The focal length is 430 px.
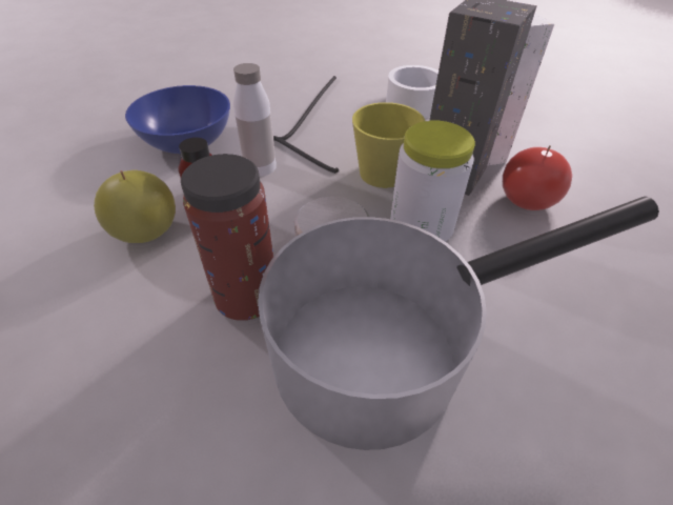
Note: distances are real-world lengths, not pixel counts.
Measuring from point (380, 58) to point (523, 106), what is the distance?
1.307 feet

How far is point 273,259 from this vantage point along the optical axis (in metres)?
0.35

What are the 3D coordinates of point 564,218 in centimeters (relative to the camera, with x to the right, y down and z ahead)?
(28.0, -4.2, 53.1)

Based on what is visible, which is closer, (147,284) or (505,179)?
(147,284)

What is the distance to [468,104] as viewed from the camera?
484 mm

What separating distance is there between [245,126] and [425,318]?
31.5 centimetres

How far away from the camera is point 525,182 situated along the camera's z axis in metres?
0.50

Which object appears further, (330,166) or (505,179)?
(330,166)

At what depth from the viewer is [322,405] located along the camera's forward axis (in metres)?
0.29

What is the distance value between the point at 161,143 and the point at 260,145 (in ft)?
0.44

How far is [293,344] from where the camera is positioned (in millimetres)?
398

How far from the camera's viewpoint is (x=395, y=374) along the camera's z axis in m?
0.38

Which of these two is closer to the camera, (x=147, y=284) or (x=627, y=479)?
(x=627, y=479)

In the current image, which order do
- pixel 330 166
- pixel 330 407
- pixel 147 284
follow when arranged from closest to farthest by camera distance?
pixel 330 407
pixel 147 284
pixel 330 166

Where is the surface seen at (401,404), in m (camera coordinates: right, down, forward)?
(0.042, 0.098, 0.278)

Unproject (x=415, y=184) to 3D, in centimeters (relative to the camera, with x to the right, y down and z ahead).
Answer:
(8.0, -6.8, 43.3)

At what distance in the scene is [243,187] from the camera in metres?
0.32

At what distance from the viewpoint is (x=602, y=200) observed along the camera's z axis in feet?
1.82

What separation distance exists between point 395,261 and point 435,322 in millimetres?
71

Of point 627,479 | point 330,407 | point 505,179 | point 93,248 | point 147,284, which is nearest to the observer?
point 330,407

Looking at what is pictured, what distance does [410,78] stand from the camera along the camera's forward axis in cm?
73.1

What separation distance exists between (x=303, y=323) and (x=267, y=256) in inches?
3.13

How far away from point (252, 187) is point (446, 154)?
0.19m
